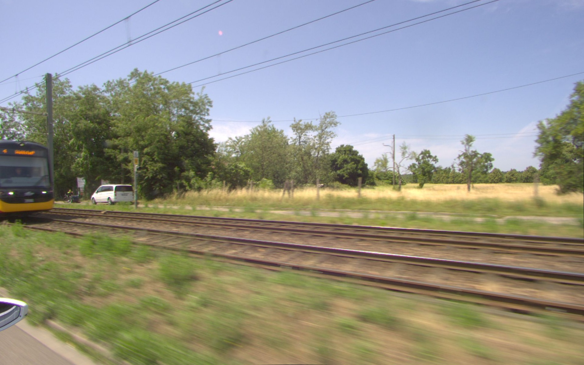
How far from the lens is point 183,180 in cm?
2884

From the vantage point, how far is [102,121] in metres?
36.0

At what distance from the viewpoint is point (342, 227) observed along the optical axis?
9937mm

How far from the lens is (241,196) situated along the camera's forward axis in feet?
78.9

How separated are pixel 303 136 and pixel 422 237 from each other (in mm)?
47661

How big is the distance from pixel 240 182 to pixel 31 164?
21808 mm

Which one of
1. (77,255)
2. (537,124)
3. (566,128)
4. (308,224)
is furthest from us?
(537,124)

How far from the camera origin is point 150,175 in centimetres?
2867

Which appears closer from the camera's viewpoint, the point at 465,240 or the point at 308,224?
the point at 465,240

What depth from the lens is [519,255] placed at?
630 centimetres

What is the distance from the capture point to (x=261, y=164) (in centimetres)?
4172

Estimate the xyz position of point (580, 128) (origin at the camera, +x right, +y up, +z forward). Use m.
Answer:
(25.02, 4.96, 25.91)

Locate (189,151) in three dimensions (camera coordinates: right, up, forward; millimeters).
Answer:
(-10566, 3653, 30649)

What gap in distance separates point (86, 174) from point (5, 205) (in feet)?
84.8

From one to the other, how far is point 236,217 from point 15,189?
979 centimetres

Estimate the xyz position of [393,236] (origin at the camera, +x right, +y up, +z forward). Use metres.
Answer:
(2.86, -1.33, 8.49)

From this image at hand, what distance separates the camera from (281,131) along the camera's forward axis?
5601 centimetres

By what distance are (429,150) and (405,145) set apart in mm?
16422

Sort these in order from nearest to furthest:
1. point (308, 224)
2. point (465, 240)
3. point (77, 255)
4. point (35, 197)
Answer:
point (77, 255) < point (465, 240) < point (308, 224) < point (35, 197)

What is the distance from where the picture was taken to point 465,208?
15.3 m

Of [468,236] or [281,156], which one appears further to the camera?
[281,156]

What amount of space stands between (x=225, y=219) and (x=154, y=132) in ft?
62.9

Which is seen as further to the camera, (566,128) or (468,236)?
(566,128)
